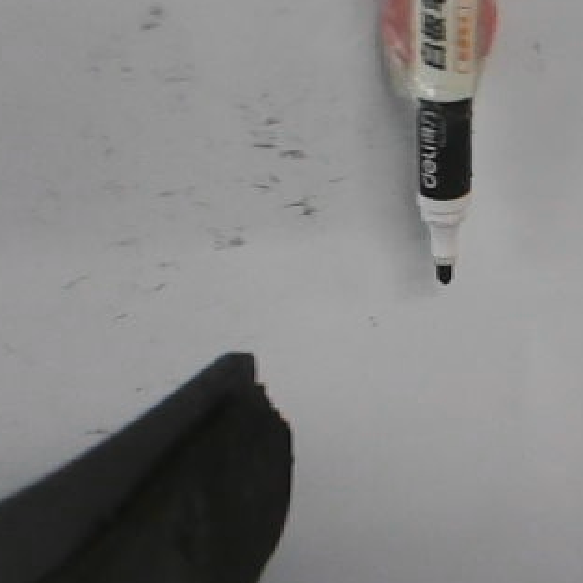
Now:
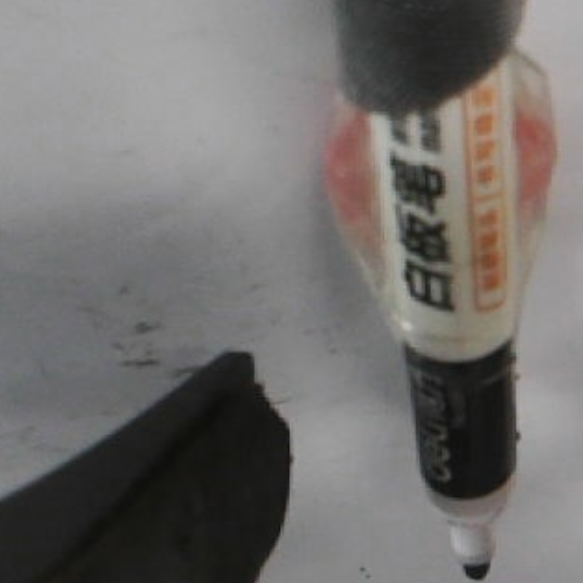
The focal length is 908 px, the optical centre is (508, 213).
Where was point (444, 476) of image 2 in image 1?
[432, 183]
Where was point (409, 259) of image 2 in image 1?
[425, 41]
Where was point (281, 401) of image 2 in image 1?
[338, 180]
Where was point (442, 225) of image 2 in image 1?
[443, 19]
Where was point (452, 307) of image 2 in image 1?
[444, 67]
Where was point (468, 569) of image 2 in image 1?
[440, 269]
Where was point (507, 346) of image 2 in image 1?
[469, 101]
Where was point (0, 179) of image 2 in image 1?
[216, 21]
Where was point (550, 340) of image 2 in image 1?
[492, 149]
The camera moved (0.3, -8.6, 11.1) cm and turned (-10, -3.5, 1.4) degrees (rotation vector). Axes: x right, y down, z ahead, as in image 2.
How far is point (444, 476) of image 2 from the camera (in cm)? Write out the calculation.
In image 1: (432, 183)
Lens distortion: small
Corrected for the turn = (432, 183) rotated by (10, 3.5, -1.4) degrees = (484, 23)
Shift in y = 23 - 476 = -453 px
Pixels from centre = 23 - 213 = -190 px
Depth = (focal length * move down - pixels from centre * move ahead) / shift = (908 * (-8.6) - (-190) * 11.1) / (-453) = (-7808.8 - (-2109)) / (-453) = -5699.8 / (-453) = 12.6 cm
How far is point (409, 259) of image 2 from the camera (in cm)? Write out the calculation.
In image 1: (425, 41)
Lens distortion: small
Corrected for the turn = (425, 41) rotated by (10, 3.5, -1.4) degrees = (472, -128)
Shift in y = -128 - 259 = -387 px
Pixels from centre = -128 - 213 = -341 px
Depth = (focal length * move down - pixels from centre * move ahead) / shift = (908 * (-8.6) - (-341) * 11.1) / (-387) = (-7808.8 - (-3785.1)) / (-387) = -4023.7 / (-387) = 10.4 cm
